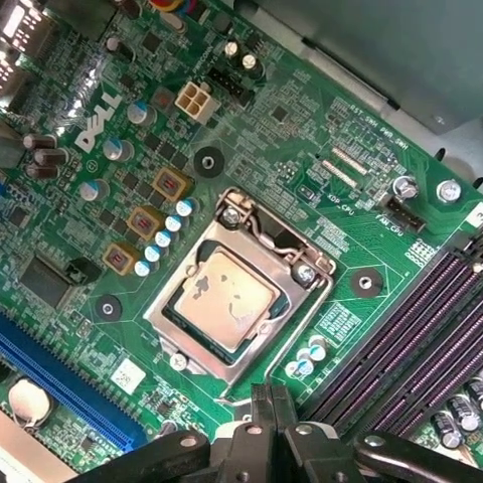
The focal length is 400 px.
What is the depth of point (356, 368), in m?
0.148
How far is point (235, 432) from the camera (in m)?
0.107
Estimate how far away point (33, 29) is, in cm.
15.0
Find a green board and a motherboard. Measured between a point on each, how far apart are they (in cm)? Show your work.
Green board: at (275, 156), depth ≈ 14.7 cm
Motherboard: at (207, 228), depth ≈ 14.9 cm
Offset in the image plane ≈ 3.7 cm
Depth offset = 14.9 - 14.7 = 0.2 cm
Distance = sqrt(offset in the image plane^2 + depth offset^2) = sqrt(3.7^2 + 0.2^2) = 3.7 cm
